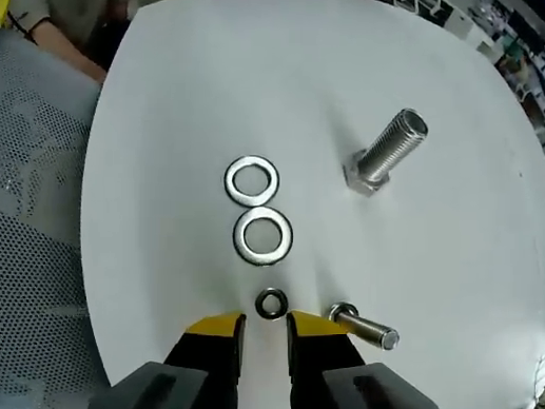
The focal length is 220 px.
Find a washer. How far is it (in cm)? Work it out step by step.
Pixel: (251, 200)
Edge pixels: (225, 181), (278, 181)
Apparent size = 278 - 225 = 53 px
Physical size ≈ 3.4 cm
Depth = focal length * physical size / apparent size = 220 * 3.4 / 53 = 14.1 cm
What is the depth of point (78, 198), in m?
0.151
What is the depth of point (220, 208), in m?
0.138
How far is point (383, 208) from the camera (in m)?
0.140
